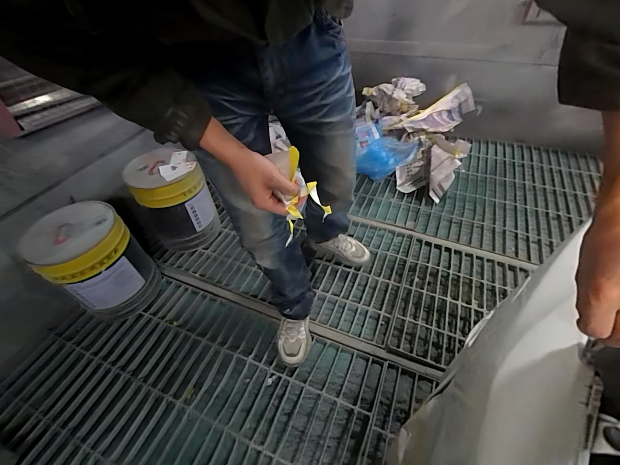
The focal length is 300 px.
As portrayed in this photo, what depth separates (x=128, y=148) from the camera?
1199 mm

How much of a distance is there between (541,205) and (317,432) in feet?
4.472

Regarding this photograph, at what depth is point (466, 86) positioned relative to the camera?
5.141 ft

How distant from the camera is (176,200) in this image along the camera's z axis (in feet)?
3.370

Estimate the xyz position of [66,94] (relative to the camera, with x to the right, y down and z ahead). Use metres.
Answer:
(-0.754, -0.429, 0.920)

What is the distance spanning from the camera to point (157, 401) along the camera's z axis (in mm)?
854

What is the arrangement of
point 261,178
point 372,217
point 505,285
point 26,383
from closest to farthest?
point 261,178 → point 26,383 → point 505,285 → point 372,217

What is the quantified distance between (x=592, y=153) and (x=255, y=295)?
1852 millimetres

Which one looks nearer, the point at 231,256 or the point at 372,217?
the point at 231,256

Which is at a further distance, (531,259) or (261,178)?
(531,259)

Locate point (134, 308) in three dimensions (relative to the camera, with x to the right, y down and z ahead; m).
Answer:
(-0.590, 0.255, 1.000)

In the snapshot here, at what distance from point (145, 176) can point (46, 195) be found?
0.918ft

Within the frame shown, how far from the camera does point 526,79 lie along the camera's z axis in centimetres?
160.5

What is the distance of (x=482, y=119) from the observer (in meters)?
1.687

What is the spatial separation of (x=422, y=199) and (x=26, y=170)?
1.446 metres

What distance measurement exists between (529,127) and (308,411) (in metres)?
1.825

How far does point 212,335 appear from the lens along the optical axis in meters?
0.982

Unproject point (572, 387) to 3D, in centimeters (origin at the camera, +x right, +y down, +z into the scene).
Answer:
(26.7, 15.8, 30.2)

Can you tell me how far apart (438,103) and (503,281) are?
3.266 feet

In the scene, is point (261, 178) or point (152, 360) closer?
point (261, 178)

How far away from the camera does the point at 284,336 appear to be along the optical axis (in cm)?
91.7

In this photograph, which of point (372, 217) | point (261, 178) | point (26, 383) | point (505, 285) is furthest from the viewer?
point (372, 217)

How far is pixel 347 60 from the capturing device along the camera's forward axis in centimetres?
55.7
